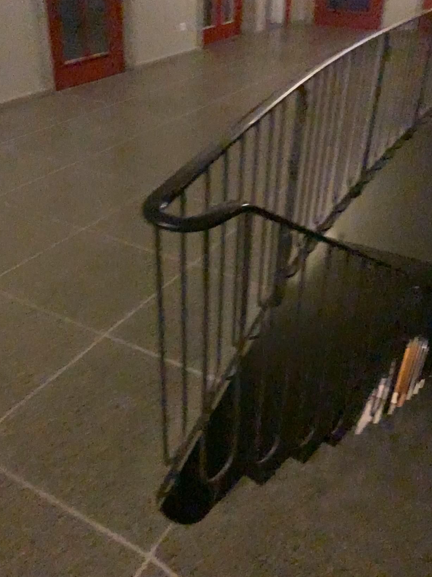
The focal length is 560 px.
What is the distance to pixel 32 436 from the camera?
69.7 inches

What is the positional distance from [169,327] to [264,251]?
488mm

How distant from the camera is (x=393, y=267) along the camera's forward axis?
233 cm

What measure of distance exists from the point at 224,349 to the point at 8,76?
3815mm

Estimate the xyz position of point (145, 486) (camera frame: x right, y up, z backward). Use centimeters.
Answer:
(-21, -57, -163)

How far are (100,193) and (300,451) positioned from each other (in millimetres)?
2065

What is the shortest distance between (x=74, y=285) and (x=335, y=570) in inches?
63.3

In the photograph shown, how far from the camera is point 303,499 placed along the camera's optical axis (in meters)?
1.65

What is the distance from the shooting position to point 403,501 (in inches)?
76.6

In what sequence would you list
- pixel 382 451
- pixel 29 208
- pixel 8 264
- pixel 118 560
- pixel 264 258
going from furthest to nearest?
pixel 29 208 → pixel 8 264 → pixel 382 451 → pixel 264 258 → pixel 118 560

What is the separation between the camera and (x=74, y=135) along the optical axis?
4323mm

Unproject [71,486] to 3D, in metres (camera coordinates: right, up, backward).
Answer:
(-0.42, -0.57, -1.62)

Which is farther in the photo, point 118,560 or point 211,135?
point 211,135

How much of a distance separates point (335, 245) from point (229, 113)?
11.2ft

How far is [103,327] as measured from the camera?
2264 millimetres

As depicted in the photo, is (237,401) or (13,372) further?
(13,372)

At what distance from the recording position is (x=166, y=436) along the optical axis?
181 centimetres

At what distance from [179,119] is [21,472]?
3.64 metres

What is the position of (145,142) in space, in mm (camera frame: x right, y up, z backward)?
(-529, 1089, -4187)

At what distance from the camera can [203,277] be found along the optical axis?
7.16 feet

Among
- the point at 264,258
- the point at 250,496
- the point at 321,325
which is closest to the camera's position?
the point at 250,496

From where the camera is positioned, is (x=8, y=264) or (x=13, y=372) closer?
(x=13, y=372)

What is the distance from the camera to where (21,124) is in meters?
4.51
